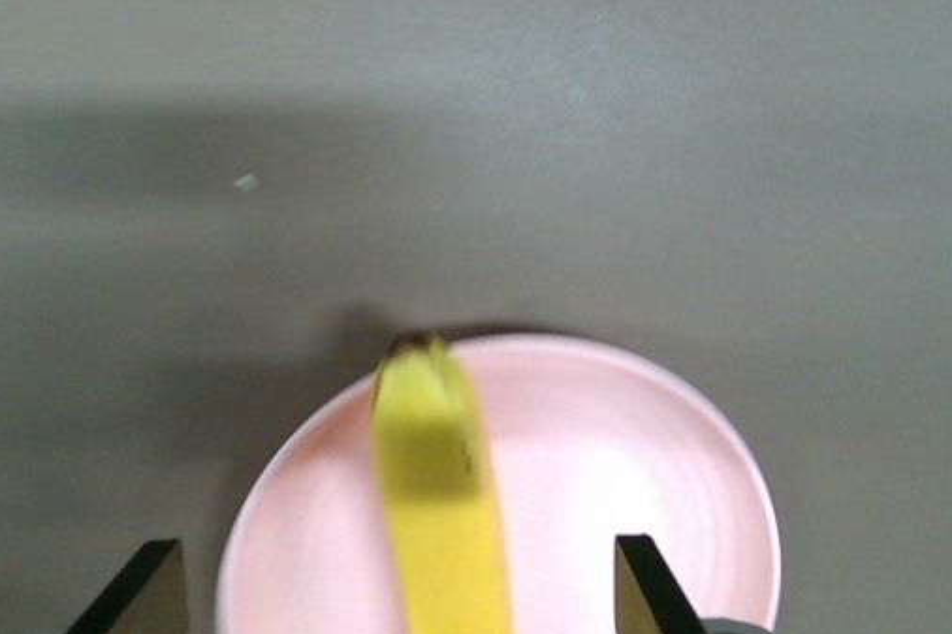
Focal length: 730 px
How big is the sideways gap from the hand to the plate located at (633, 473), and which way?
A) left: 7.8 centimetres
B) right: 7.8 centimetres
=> B
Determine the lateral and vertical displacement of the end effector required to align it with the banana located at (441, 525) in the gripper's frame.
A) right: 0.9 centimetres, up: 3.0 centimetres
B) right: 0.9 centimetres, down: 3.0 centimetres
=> B
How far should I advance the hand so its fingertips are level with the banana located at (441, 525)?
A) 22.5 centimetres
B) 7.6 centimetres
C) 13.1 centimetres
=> B
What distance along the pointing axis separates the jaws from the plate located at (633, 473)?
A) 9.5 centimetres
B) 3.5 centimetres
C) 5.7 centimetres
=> A
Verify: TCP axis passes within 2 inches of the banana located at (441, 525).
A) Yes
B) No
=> A
